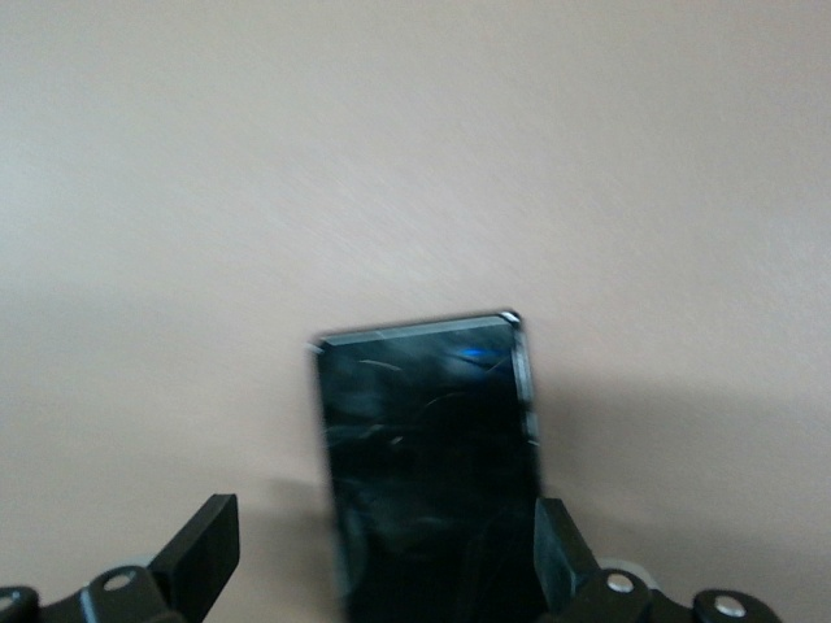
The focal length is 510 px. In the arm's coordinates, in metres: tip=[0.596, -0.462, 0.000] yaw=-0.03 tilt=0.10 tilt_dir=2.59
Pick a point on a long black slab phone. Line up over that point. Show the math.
Long black slab phone: pixel (429, 467)
Where the gripper would land: (389, 502)
Error right in the image ≈ 0.014 m
Error up in the image ≈ 0.012 m
Image right, in the arm's axes = (cos(yaw), sin(yaw)) = (cos(-0.03), sin(-0.03)) = (1.000, -0.030)
Image up, in the arm's axes = (-sin(yaw), cos(yaw)) = (0.030, 1.000)
Move = error right × image right + error up × image up = 0.014 × (1.000, -0.030) + 0.012 × (0.030, 1.000) = (0.014, 0.012) m
New position = tip + move = (0.596, -0.462) + (0.014, 0.012) = (0.610, -0.450) m
Distance to move = √(0.014² + 0.012²) = 0.018 m
Lined up to begin with (within 0.02 m)? 0.018 < 0.02, so yes
